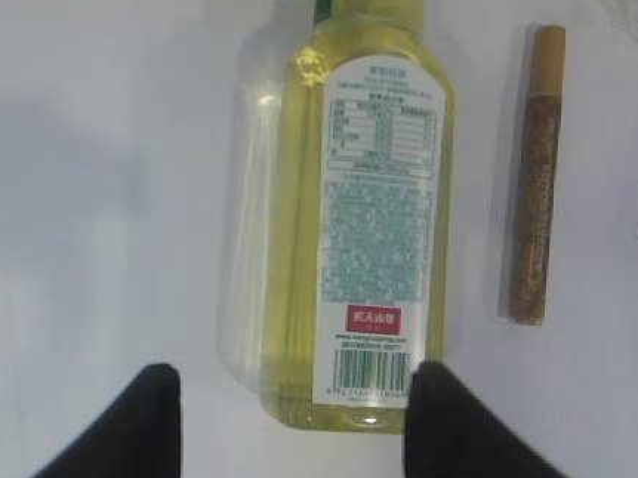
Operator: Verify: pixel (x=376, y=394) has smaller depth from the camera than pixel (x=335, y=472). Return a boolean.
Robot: True
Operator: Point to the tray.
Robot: No tray in view, so I can't say.
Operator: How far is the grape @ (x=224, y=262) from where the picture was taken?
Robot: This photo doesn't show any grape.
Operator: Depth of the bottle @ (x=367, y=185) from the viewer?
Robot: The camera is 24.1 centimetres from the bottle @ (x=367, y=185).
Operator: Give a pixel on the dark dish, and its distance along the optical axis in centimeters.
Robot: I can't answer that: there isn't a dark dish in the photo.
